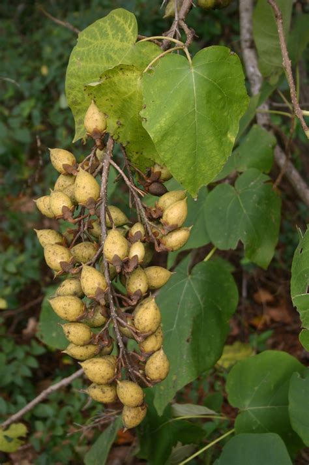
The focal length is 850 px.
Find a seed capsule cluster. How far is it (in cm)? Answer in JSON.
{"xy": [110, 274], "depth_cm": 86.8}
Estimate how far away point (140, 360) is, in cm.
86.5
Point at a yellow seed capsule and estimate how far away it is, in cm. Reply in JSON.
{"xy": [85, 187], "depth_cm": 84.4}
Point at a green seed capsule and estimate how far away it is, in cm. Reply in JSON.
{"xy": [147, 315], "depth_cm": 82.5}
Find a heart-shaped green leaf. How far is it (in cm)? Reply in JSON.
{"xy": [194, 113], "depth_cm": 90.1}
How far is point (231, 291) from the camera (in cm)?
120.7
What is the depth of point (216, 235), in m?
1.271
